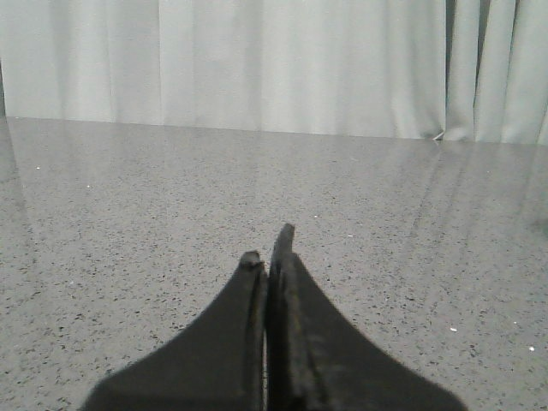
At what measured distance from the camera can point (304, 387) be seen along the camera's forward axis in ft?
0.210

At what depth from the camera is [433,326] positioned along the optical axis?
0.873 ft

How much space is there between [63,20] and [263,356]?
0.789 m

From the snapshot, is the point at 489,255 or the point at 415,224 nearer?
the point at 489,255

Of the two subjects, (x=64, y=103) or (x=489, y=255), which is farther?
(x=64, y=103)

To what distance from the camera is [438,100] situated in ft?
2.499

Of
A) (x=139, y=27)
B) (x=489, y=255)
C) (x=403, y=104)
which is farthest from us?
(x=403, y=104)

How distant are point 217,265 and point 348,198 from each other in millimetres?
203

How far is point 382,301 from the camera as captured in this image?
28.8 cm

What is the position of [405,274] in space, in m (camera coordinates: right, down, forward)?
(0.100, 0.068, 0.324)

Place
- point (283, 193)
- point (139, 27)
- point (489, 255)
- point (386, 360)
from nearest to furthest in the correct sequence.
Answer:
point (386, 360) < point (489, 255) < point (283, 193) < point (139, 27)

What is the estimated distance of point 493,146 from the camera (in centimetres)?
75.5

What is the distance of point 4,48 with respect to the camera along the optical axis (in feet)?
2.435

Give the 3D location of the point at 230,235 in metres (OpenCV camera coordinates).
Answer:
(-0.039, 0.043, 0.372)

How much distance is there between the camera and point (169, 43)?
0.729 metres

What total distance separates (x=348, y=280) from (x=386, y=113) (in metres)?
0.530

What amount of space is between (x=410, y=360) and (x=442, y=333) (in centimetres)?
3.6

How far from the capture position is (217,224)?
1.287 feet

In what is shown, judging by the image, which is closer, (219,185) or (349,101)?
(219,185)

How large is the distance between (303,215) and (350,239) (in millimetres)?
64

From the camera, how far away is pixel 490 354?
24.5 cm

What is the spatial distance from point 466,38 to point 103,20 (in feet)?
2.030

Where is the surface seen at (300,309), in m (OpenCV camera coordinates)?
(0.005, 0.025, 0.086)
